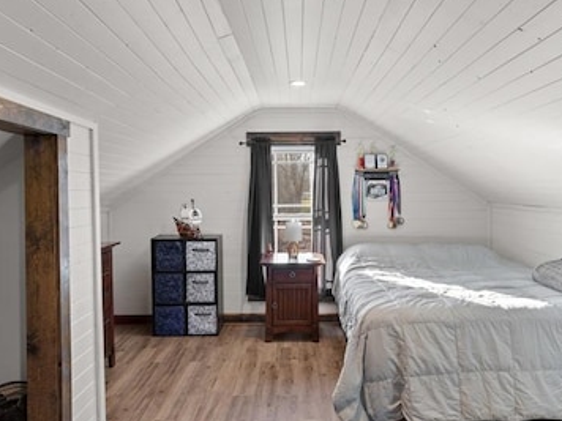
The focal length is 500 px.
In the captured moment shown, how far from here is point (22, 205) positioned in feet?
7.72

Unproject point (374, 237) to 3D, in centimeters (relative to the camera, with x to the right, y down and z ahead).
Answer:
(93, 26, 495)

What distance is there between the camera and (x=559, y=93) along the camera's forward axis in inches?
74.7

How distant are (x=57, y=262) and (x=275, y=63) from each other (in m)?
1.70

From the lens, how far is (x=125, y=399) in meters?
3.23

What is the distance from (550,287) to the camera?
3158 millimetres

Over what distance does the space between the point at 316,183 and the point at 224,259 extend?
1.18 m

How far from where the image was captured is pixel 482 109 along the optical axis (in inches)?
99.6

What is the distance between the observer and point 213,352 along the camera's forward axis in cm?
413

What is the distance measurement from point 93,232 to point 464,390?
206 centimetres

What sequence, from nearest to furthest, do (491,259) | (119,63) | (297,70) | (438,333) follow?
(119,63) < (438,333) < (297,70) < (491,259)

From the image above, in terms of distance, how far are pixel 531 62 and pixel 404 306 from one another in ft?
4.75

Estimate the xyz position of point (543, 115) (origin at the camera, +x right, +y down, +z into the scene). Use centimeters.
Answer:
(117, -42, 218)

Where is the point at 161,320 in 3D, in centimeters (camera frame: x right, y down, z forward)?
(-107, 99, 457)

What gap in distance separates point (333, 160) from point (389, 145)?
1.87 feet

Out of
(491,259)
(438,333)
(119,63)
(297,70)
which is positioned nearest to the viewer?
(119,63)

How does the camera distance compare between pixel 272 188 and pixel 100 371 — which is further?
pixel 272 188

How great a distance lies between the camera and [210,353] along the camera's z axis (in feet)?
13.4

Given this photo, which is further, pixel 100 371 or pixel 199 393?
pixel 199 393

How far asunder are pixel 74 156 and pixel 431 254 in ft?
10.6

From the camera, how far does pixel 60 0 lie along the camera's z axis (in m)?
1.40

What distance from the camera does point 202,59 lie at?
254 cm
